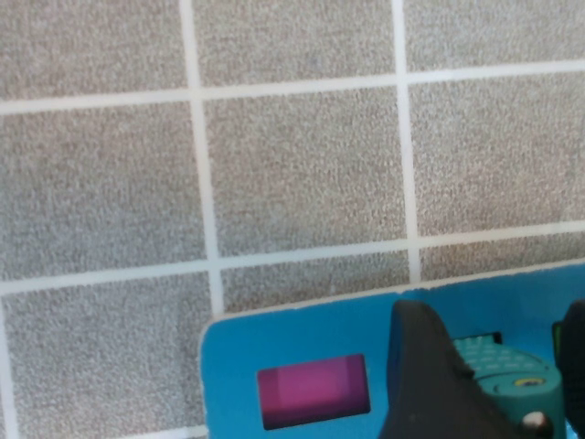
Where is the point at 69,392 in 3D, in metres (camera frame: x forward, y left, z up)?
(0.131, 0.053, -0.039)

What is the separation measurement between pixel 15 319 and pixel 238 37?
83 millimetres

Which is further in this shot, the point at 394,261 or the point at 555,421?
the point at 394,261

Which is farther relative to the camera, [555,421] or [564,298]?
[564,298]

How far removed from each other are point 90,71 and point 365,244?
0.249 feet

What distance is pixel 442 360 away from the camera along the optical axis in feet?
0.280

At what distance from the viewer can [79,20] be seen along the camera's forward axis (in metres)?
0.128

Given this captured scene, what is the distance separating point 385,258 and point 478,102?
4.5 centimetres

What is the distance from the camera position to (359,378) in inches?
5.20

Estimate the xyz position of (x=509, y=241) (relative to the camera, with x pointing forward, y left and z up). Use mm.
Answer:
(139, -54, -4)

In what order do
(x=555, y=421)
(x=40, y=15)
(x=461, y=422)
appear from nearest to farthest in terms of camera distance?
(x=461, y=422)
(x=555, y=421)
(x=40, y=15)

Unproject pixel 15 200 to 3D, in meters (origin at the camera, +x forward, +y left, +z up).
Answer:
(0.128, 0.064, 0.006)

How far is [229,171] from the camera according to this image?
132mm

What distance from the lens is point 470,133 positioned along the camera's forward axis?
0.138 metres

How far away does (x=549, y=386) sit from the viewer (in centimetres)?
10.0

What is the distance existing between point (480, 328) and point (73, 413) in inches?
3.87

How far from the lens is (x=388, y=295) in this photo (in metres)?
0.132

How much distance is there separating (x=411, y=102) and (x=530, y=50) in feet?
0.107

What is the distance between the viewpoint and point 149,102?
0.426 feet

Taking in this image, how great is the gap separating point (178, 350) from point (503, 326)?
0.256 feet

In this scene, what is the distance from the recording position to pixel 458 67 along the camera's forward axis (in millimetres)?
137

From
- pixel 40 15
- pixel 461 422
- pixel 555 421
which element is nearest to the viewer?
pixel 461 422
